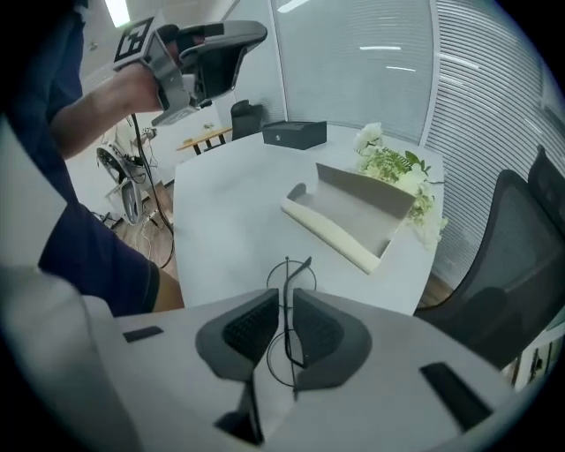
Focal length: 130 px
How big is the depth gap between pixel 218,122 and the case @ 346,216? ~199.1 cm
Which is further off, pixel 322,176 or pixel 292,119? pixel 292,119
I need to know which of pixel 184,175 and pixel 191,290 is farther from the camera. pixel 184,175
Find the depth of pixel 205,146. ~204.1 cm
How far away does pixel 276,121 sit from the point where this was shot? ~116.7 cm
